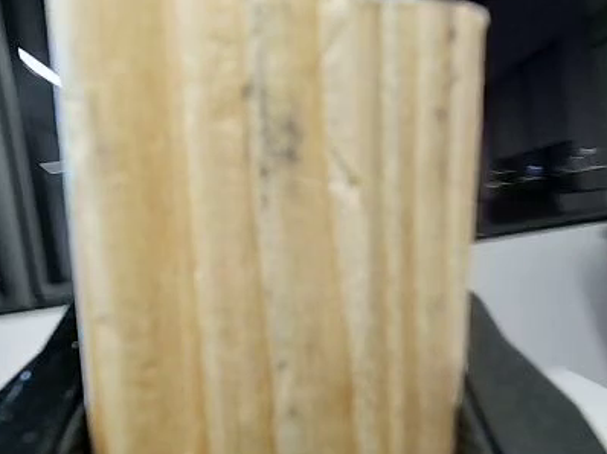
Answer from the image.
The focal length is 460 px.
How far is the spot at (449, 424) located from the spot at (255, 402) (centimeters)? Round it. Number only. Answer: 3
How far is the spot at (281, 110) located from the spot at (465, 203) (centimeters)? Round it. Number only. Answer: 3
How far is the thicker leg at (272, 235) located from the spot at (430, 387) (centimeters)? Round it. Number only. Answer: 3
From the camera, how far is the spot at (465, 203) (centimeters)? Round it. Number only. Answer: 6
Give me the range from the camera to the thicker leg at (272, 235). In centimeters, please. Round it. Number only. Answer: 6
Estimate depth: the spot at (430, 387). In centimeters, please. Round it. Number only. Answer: 6
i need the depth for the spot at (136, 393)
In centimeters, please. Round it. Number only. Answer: 6
